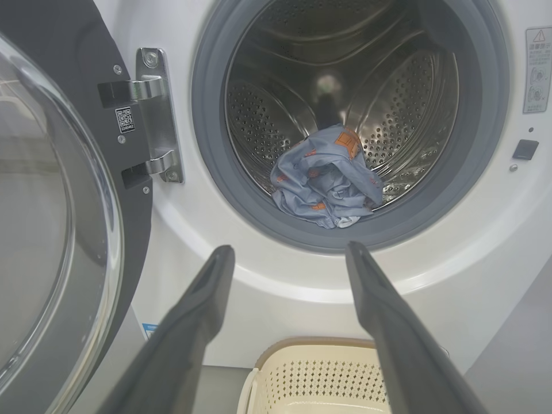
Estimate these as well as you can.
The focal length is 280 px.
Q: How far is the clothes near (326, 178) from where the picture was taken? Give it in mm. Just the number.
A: 414
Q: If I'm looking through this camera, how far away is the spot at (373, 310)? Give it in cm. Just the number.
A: 7.4
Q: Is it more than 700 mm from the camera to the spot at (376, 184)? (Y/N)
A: N
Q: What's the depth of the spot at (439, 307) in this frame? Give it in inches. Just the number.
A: 15.7
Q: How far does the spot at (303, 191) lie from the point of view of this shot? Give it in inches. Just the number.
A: 16.5
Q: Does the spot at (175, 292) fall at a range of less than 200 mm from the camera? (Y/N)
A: N
